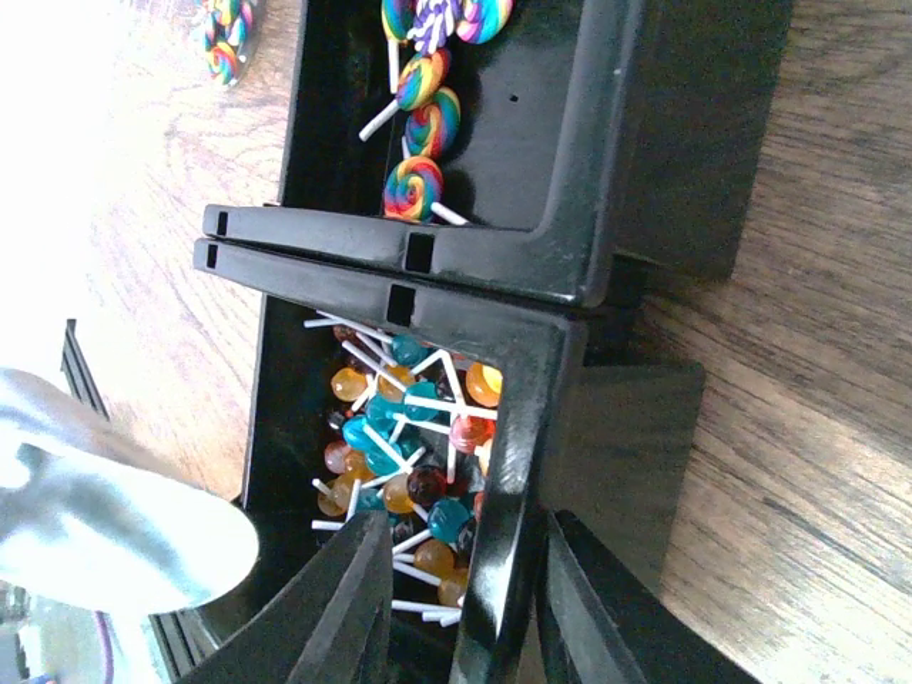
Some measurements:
Seen from the wrist camera, the black plastic compartment tray located at (584, 157) sits off the gripper axis vertically, at 0.062 metres up.
The distance separating the candies located at (425, 486) from the fingertips is 0.090 metres.
The fingertips would draw level with the black plastic compartment tray located at (584, 157) after a forward move of 0.011 metres.
Centering the tool tip on the black plastic compartment tray located at (584, 157) calls for a sideways translation of 0.017 metres to the right.
